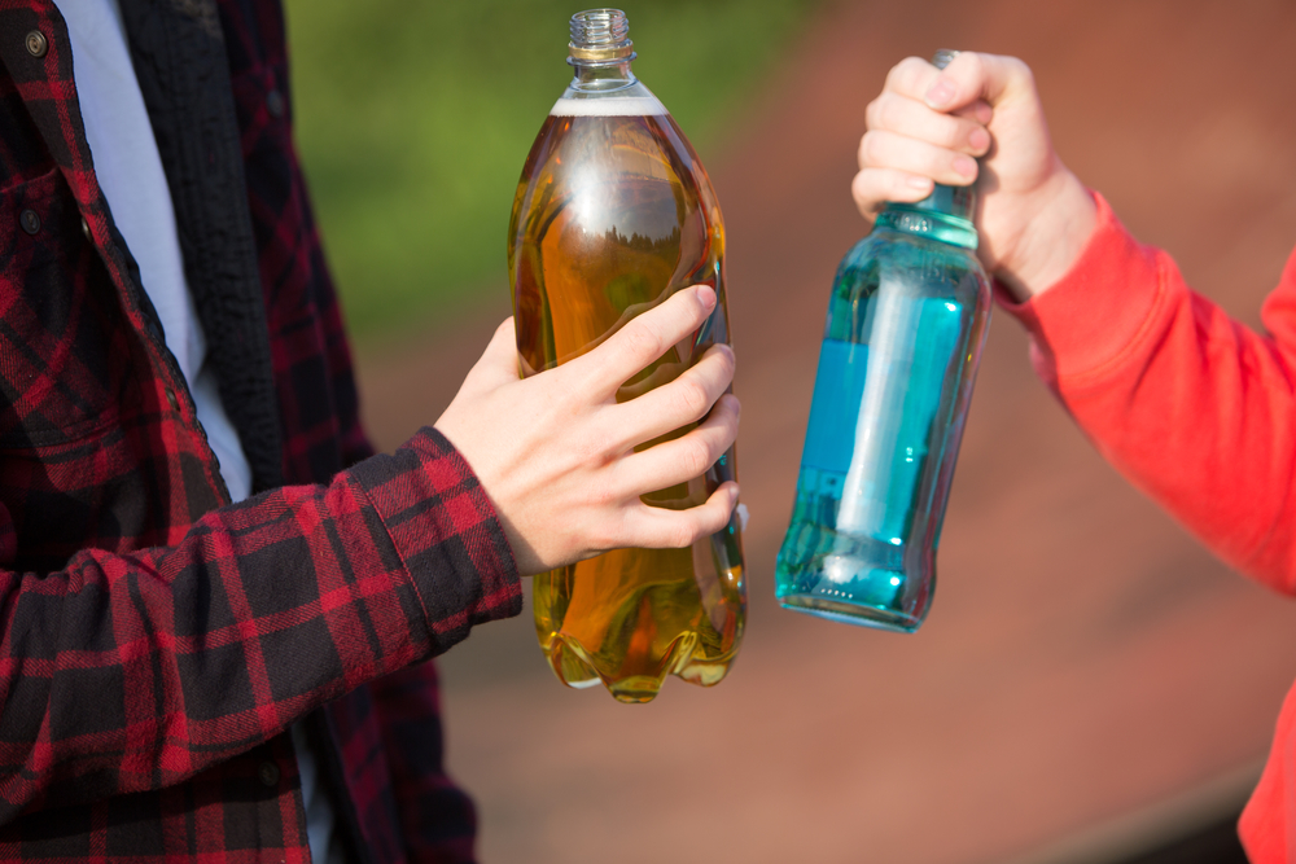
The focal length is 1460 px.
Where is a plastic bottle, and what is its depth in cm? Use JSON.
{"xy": [581, 294], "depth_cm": 66.8}
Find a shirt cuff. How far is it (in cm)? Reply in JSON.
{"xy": [443, 535], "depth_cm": 59.5}
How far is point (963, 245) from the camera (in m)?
0.705
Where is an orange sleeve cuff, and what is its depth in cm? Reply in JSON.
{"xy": [1091, 306], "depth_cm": 74.2}
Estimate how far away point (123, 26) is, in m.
0.740
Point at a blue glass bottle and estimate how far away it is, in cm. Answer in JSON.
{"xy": [888, 419], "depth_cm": 69.7}
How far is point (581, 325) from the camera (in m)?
0.675
